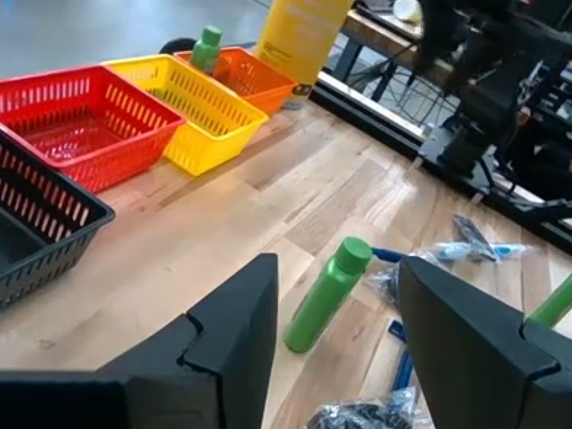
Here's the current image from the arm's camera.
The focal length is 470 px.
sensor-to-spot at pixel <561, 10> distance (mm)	578
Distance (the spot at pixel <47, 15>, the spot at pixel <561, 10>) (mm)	2840
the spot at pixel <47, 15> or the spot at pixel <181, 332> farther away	spot at pixel <47, 15>
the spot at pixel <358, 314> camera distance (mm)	418
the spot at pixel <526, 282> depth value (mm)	576
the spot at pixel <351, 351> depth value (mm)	382
